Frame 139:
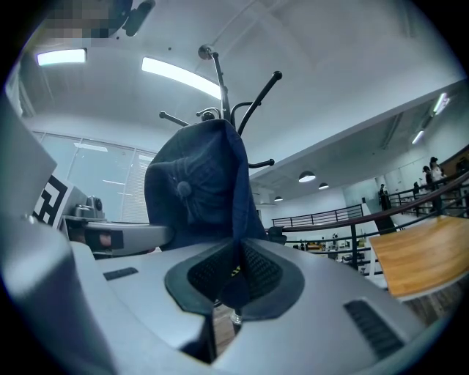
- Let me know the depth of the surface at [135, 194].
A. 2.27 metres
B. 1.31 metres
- B. 1.31 metres
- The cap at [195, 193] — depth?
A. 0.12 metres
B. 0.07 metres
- A. 0.12 metres
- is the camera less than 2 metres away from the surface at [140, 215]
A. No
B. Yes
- B. Yes
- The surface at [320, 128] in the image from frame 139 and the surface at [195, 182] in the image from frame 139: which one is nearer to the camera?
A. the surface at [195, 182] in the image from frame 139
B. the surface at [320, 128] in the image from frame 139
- A. the surface at [195, 182] in the image from frame 139
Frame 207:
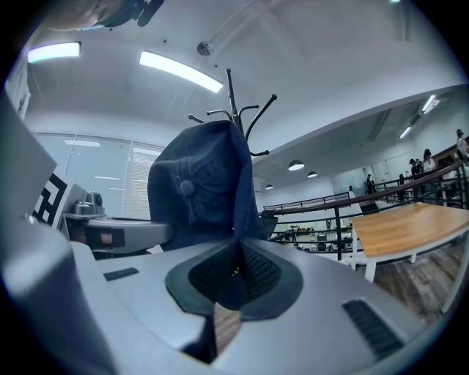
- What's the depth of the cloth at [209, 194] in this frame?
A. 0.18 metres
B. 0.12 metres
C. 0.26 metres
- B. 0.12 metres
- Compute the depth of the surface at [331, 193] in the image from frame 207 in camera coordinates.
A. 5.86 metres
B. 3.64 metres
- B. 3.64 metres
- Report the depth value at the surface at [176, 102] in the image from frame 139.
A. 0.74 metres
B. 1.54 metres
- B. 1.54 metres
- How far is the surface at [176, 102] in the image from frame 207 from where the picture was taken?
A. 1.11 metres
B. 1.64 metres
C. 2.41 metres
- B. 1.64 metres
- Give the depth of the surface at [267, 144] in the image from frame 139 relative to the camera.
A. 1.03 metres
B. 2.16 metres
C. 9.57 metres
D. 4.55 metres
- B. 2.16 metres
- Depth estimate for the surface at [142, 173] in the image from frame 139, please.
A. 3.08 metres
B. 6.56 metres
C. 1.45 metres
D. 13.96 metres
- C. 1.45 metres
